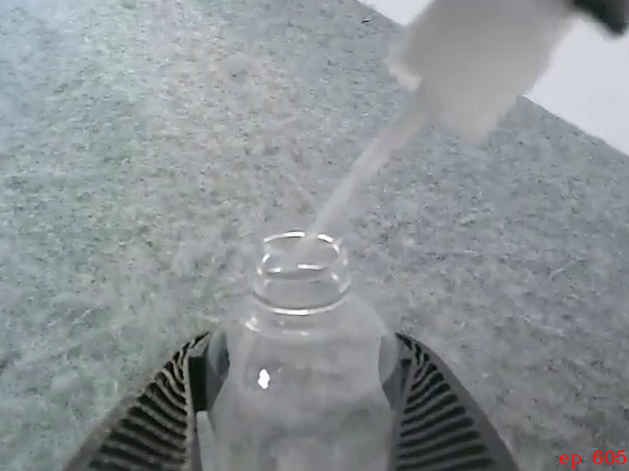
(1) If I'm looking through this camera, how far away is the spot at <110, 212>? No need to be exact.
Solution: around 274 mm
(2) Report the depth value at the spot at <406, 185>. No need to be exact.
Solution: around 318 mm
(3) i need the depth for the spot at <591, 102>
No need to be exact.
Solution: around 412 mm
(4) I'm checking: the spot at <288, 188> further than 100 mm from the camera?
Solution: yes
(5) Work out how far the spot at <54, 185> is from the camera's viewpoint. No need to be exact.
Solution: around 281 mm
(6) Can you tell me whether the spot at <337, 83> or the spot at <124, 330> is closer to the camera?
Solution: the spot at <124, 330>
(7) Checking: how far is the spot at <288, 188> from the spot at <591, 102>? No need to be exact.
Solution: around 275 mm
